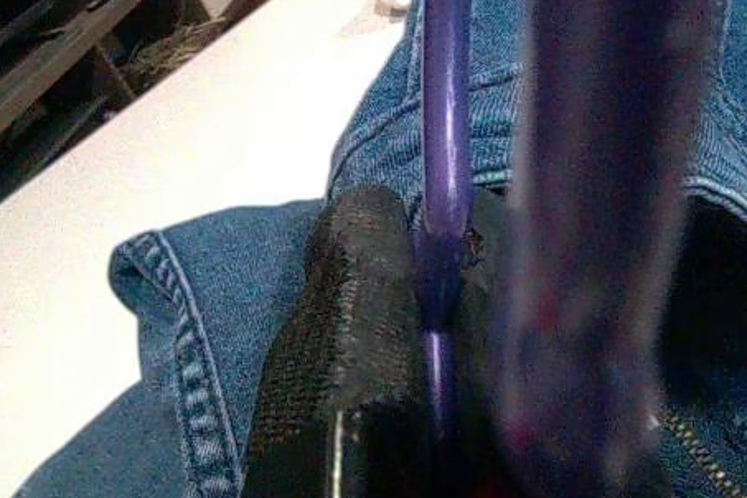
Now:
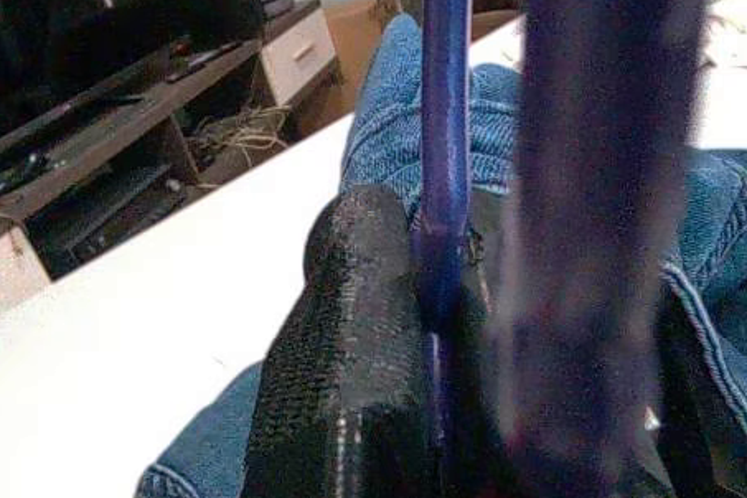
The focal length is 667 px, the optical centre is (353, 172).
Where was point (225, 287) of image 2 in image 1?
[131, 211]
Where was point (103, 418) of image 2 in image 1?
[6, 366]
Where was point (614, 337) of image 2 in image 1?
on the gripper
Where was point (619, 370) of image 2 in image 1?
on the gripper
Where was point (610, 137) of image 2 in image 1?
on the gripper
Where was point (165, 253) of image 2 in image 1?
[73, 185]
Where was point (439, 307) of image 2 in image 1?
on the gripper
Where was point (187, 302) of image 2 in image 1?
[92, 232]
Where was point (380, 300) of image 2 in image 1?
on the gripper
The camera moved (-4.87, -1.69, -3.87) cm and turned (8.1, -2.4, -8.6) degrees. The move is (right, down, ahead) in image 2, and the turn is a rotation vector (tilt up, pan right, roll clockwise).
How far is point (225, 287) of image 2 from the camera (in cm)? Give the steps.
Same point in image 1: (131, 211)
Lens distortion: small
Without the rotation = (131, 211) rotated by (-8.1, 2.4, 8.6) degrees = (148, 274)
Shift in x = 148 − 225 = -77 px
Pixels from centre = 148 − 353 = -205 px
Depth = (focal length × move right − pixels from centre × move ahead) / shift = (667 × (-4.87) − (-205) × (-3.87)) / (-77) = (-3248.29 − 793.35) / (-77) = -4041.64 / (-77) = 52.5 cm
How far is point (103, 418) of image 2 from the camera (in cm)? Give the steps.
Same point in image 1: (6, 366)
Lens distortion: small
Without the rotation = (6, 366) rotated by (-8.1, 2.4, 8.6) degrees = (-7, 413)
Shift in x = -7 − 103 = -110 px
Pixels from centre = -7 − 353 = -360 px
Depth = (focal length × move right − pixels from centre × move ahead) / shift = (667 × (-4.87) − (-360) × (-3.87)) / (-110) = (-3248.29 − 1393.2) / (-110) = -4641.49 / (-110) = 42.2 cm
